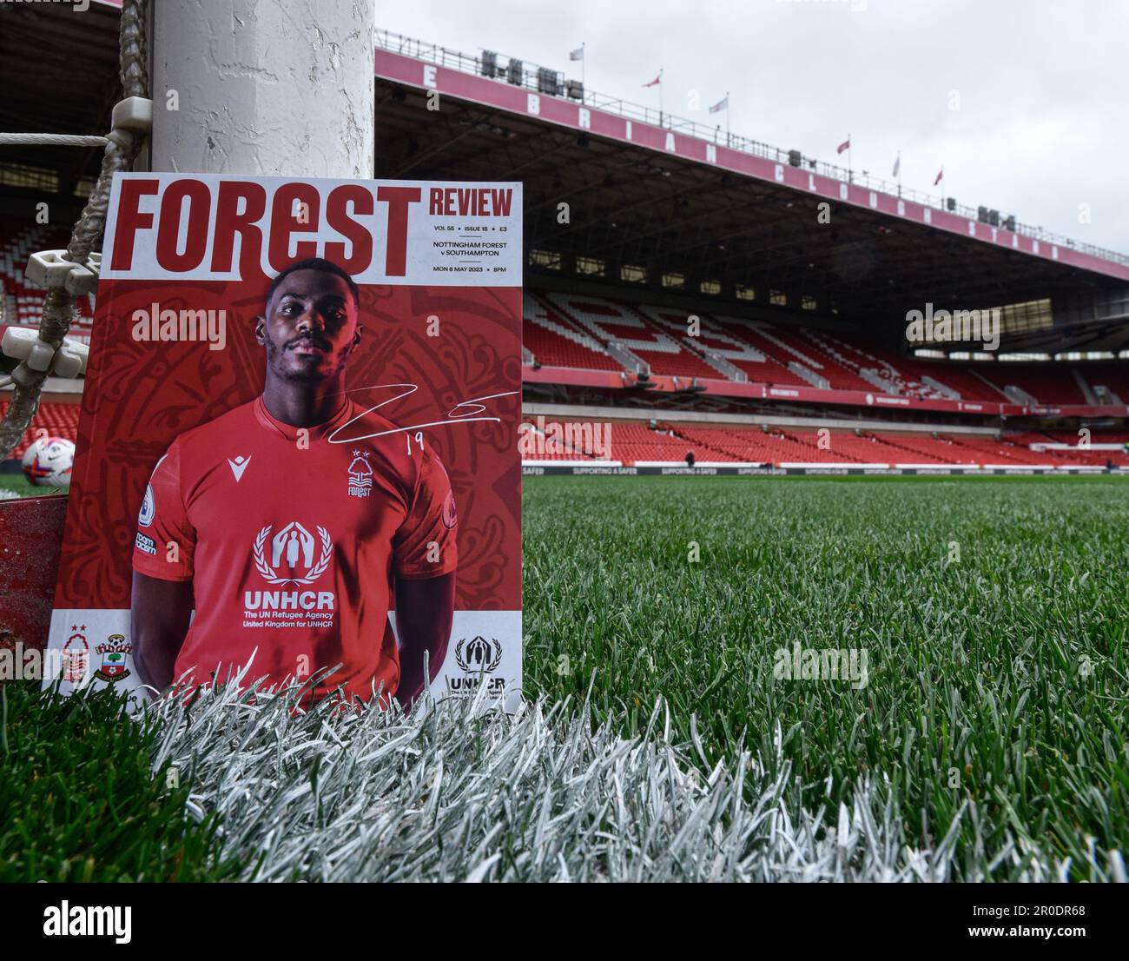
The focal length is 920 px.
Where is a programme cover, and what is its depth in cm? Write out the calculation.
Location: (301, 440)
Endpoints: (256, 675), (346, 183)
Apparent size = sqrt((346 - 256)^2 + (675 - 183)^2) = 500 px
Real size: about 21.0 cm
Distance = focal length * real size / apparent size = 920 * 21.0 / 500 = 38.6 cm
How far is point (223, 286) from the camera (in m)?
0.392
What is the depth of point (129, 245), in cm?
39.2
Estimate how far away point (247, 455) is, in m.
0.378
